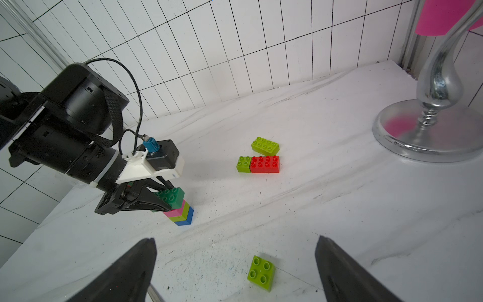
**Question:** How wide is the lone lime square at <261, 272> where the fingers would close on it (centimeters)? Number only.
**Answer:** 3.5

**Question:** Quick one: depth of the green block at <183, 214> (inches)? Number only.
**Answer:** 13.4

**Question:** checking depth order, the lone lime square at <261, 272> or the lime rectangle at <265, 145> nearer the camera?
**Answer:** lone lime square

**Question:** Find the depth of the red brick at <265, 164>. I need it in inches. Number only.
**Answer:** 14.6

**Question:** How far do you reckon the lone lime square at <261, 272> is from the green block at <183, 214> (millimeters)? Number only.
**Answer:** 177

